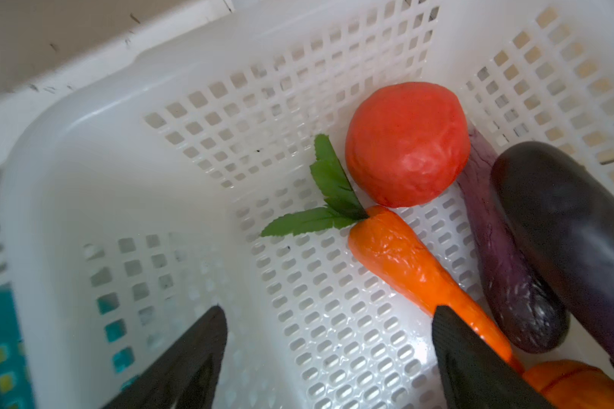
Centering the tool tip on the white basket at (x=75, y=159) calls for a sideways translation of 4.0 inches left.
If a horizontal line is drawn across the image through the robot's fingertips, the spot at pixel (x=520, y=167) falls above it.
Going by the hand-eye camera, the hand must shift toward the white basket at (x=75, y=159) up.
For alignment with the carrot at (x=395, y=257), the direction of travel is right.
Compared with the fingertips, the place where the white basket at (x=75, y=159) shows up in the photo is higher.
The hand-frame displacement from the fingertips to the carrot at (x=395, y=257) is 1.6 inches right, 0.9 inches down and 2.2 inches forward.
